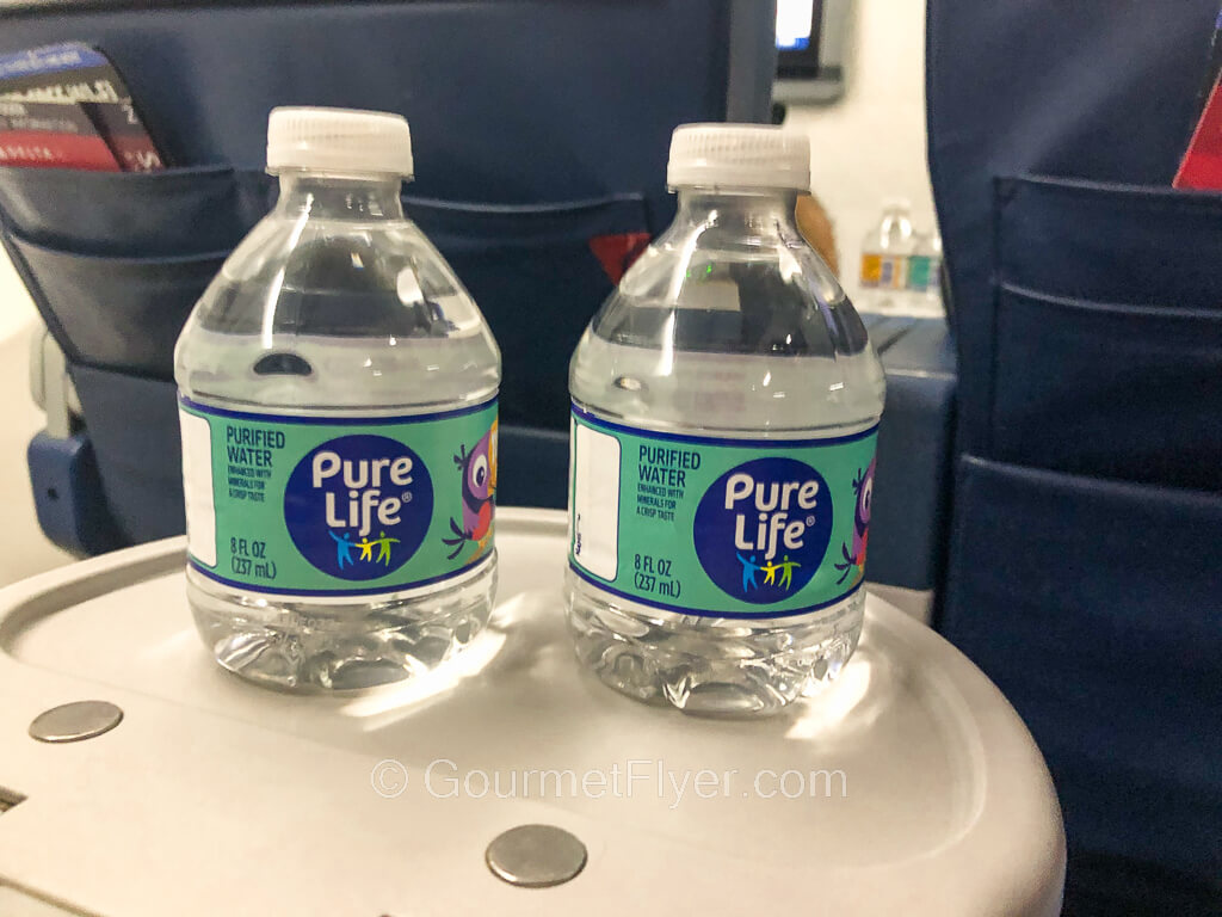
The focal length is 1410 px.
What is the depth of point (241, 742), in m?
0.279
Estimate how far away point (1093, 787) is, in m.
0.421
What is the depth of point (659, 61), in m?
0.364
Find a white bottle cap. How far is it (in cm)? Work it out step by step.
Position in the image: (339, 141)
Edges: (267, 136), (411, 146)
Span in pixels = sqrt((411 - 267)^2 + (146 - 136)^2) = 144 px
True span: about 2.9 cm
Distance = focal length * true span / span in pixels = 1410 * 2.9 / 144 = 28.4 cm
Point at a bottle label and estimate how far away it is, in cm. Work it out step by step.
Position in the image: (338, 499)
Edges: (186, 499), (494, 497)
Span in pixels = sqrt((494 - 186)^2 + (499 - 497)^2) = 308 px
True span: about 6.3 cm
Distance = focal length * true span / span in pixels = 1410 * 6.3 / 308 = 28.8 cm
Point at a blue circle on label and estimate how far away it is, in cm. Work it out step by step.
Position in the image: (358, 506)
Edges: (294, 541), (427, 469)
Span in pixels = sqrt((427 - 294)^2 + (541 - 469)^2) = 151 px
True span: about 3.1 cm
Distance = focal length * true span / span in pixels = 1410 * 3.1 / 151 = 28.9 cm
